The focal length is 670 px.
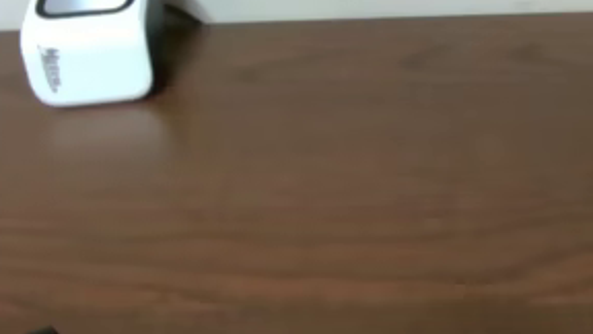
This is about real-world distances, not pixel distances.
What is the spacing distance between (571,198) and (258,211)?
17.9cm

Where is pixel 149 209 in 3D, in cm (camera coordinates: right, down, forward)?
(-8.3, 2.4, 40.5)

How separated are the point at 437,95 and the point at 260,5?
0.22 metres

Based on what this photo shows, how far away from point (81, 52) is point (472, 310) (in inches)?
13.07

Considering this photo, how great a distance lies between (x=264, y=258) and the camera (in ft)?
1.18

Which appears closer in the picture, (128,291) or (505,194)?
(128,291)

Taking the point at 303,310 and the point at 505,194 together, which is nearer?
the point at 303,310

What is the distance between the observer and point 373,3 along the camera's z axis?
1.968ft

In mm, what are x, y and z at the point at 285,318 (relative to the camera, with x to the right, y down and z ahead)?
(-4, 71, 322)

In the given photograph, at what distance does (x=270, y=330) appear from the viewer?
1.039 ft

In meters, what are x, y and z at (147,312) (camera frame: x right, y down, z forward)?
(-0.070, 0.069, 0.338)

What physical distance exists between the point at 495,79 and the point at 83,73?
302mm

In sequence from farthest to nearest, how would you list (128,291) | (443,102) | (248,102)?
(248,102), (443,102), (128,291)

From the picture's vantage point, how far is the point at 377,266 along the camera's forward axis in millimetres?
341

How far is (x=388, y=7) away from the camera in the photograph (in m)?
0.60

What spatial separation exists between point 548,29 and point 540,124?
6.20 inches

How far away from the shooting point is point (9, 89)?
555mm

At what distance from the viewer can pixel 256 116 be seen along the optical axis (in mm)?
480

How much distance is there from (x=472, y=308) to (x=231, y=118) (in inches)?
9.27

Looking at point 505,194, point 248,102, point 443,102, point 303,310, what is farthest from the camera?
point 248,102

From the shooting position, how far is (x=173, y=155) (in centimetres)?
45.1

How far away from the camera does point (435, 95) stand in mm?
478

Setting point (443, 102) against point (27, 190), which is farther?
point (443, 102)
